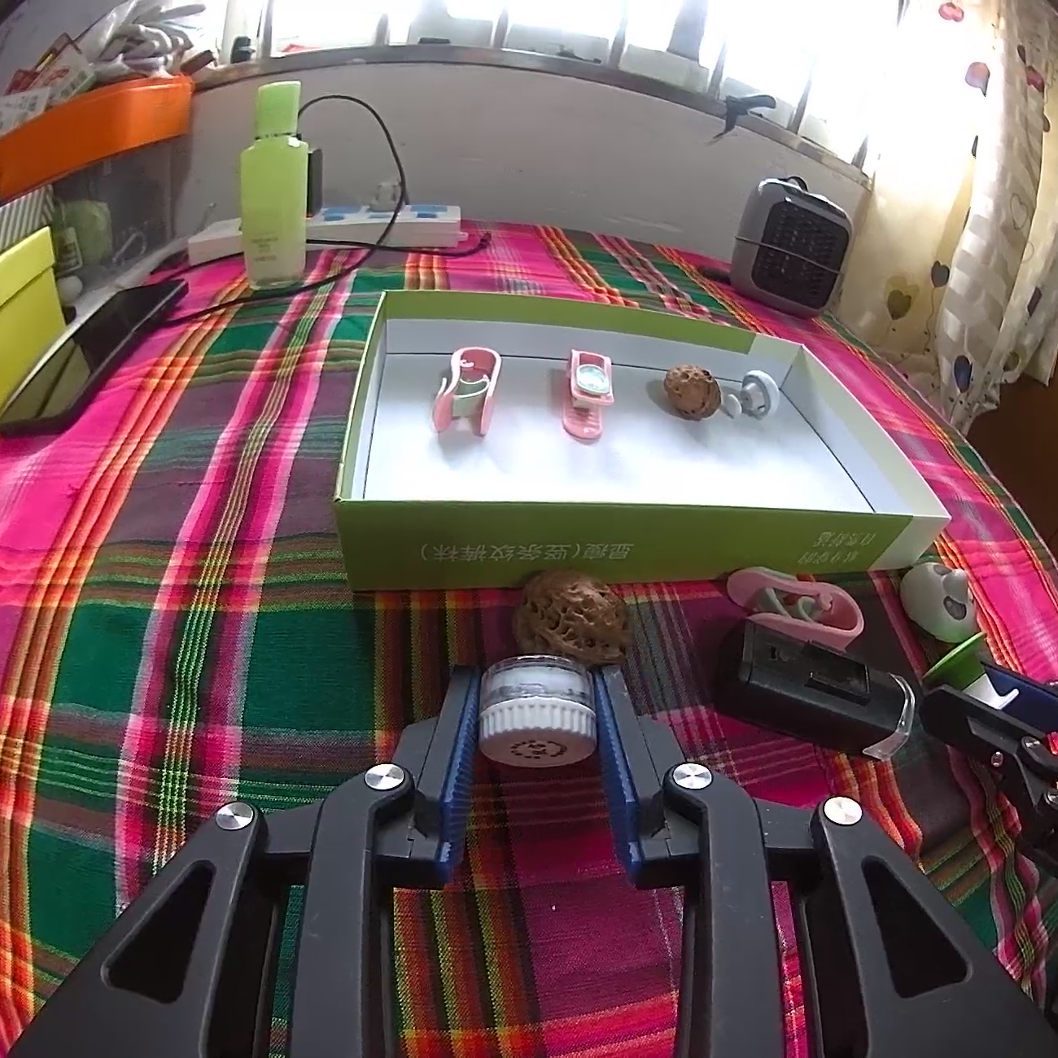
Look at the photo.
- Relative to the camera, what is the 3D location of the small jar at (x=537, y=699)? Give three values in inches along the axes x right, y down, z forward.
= (0.0, 1.2, 4.0)
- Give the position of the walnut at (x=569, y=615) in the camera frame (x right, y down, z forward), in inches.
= (0.3, 0.6, 4.8)
